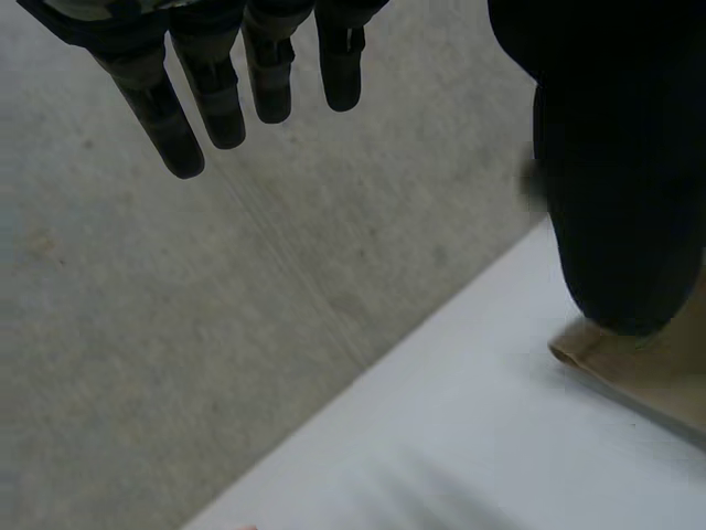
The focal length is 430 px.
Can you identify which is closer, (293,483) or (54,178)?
(293,483)

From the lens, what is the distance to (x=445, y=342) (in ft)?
1.893

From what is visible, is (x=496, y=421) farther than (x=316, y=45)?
No

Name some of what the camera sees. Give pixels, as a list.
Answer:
- beige cloth (651, 382)

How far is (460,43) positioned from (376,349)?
0.563m

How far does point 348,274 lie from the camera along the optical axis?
676 millimetres

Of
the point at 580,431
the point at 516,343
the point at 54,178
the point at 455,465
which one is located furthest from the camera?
the point at 54,178

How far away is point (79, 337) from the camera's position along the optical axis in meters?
0.554

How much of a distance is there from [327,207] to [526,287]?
0.313m

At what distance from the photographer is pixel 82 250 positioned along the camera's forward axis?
56.2 centimetres

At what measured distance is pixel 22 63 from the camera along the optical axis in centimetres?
55.6

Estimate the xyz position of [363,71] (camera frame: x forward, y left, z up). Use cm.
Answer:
(71.0, -1.6, 32.5)

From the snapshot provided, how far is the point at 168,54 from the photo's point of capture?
61.5 cm

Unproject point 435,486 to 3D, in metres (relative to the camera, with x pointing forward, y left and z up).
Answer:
(0.338, -0.064, -0.171)

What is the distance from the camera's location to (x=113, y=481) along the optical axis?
0.553 meters

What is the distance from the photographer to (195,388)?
1.946 feet

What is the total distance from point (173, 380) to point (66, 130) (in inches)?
14.18

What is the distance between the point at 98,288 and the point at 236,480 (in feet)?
1.054
